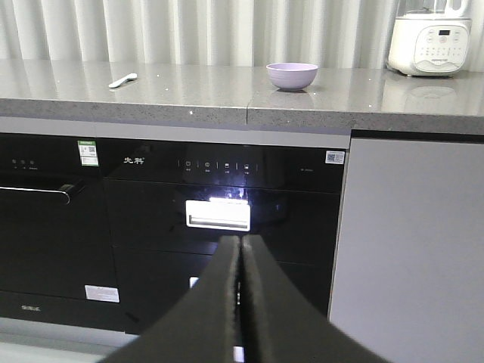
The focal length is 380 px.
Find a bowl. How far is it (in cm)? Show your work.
Pixel: (286, 76)
Endpoints: (269, 76), (314, 76)
Apparent size = 314 - 269 = 45 px
True size ≈ 11.3 cm
Distance = focal length · true size / apparent size = 380 · 11.3 / 45 = 95.4 cm
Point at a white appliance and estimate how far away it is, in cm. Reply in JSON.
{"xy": [429, 45], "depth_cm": 109.9}
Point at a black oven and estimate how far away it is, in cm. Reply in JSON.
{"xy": [177, 196], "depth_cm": 94.3}
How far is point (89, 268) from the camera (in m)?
1.07
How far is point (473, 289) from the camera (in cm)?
92.3
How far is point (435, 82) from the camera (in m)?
1.09
